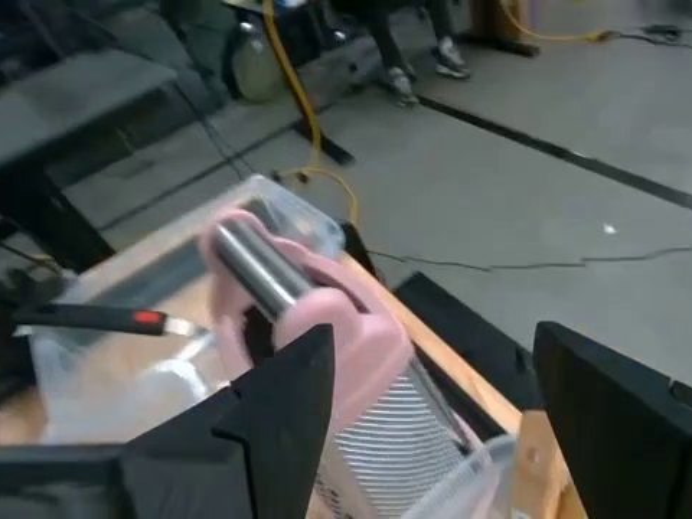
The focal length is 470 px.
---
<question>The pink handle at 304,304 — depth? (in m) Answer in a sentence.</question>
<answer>It's roughly 0.19 m from the lens.</answer>
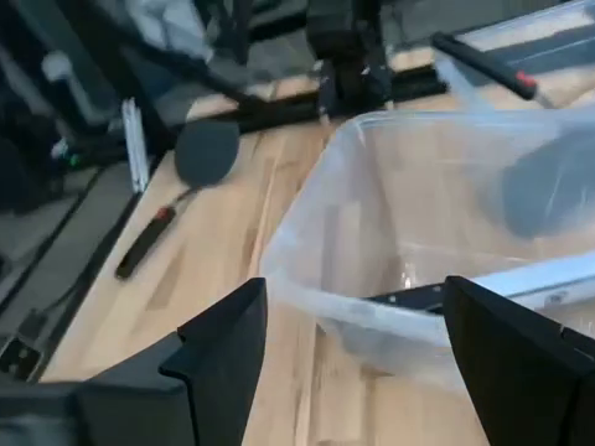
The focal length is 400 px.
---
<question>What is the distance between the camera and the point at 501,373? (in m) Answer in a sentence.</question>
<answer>The camera is 0.08 m from the point at 501,373.</answer>
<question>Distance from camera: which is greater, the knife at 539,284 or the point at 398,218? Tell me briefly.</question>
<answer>The point at 398,218, I'd say.</answer>
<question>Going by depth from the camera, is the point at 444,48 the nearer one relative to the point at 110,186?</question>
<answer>Yes.</answer>
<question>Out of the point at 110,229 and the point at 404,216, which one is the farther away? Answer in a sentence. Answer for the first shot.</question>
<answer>The point at 110,229 is farther.</answer>
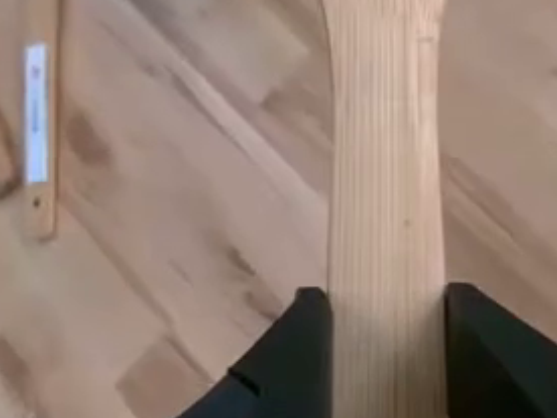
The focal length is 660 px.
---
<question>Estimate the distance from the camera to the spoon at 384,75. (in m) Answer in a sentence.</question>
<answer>It's 0.11 m away.</answer>
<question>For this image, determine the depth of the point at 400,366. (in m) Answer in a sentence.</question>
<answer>It's about 0.10 m away.</answer>
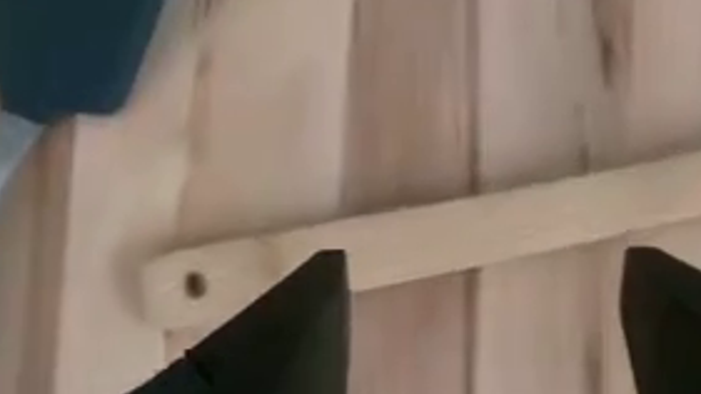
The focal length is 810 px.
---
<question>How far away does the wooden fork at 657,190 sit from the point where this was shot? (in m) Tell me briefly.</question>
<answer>Somewhere near 0.23 m.</answer>
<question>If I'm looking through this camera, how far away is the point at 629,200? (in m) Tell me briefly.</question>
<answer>Somewhere near 0.23 m.</answer>
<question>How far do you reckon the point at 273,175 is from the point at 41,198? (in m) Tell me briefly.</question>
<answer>Roughly 0.08 m.</answer>
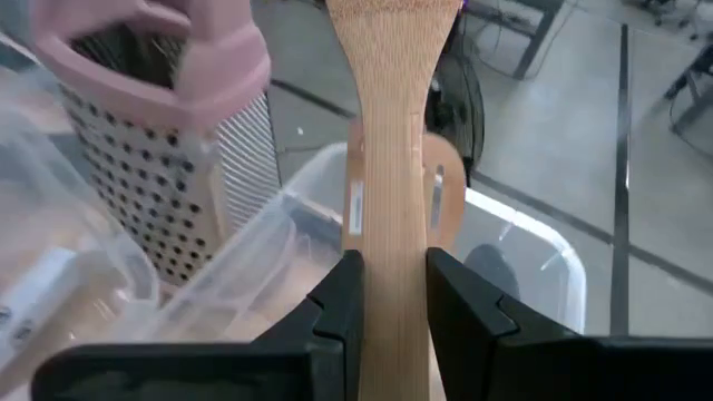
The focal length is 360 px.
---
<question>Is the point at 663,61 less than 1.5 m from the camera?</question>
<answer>No.</answer>
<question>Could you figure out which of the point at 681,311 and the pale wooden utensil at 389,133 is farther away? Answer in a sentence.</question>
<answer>I'd go with the point at 681,311.</answer>
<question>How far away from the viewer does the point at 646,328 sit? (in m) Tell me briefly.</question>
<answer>About 1.46 m.</answer>
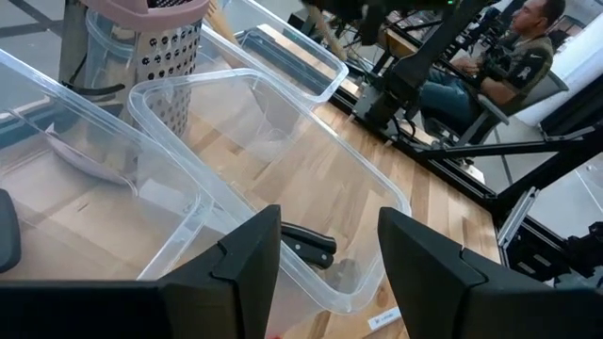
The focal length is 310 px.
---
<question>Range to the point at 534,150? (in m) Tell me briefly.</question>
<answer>Around 0.68 m.</answer>
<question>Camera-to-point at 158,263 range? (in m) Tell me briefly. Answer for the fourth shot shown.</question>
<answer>About 0.25 m from the camera.</answer>
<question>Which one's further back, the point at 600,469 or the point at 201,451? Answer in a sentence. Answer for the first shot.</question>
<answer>The point at 600,469, it's more distant.</answer>
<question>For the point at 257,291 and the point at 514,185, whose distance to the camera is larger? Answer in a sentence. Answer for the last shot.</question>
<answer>The farther one is the point at 514,185.</answer>
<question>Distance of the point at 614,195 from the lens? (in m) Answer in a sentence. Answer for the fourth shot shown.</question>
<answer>It's 0.23 m away.</answer>
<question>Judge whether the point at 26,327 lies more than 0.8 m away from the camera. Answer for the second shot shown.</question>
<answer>No.</answer>
